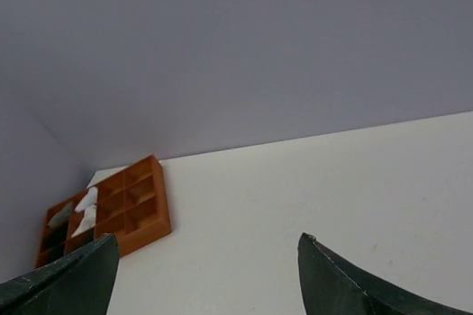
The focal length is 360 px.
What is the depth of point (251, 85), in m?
0.735
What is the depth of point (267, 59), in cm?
67.9
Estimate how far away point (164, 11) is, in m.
0.651
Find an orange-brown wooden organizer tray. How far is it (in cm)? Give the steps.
Position in the image: (132, 211)
Endpoints: (38, 254), (165, 191)
Size in the image = sqrt((165 - 38)**2 + (254 - 191)**2) = 142 px
Physical size ~ 35.6 cm
Depth = focal length * physical size / size in the image = 360 * 35.6 / 142 = 90.3 cm
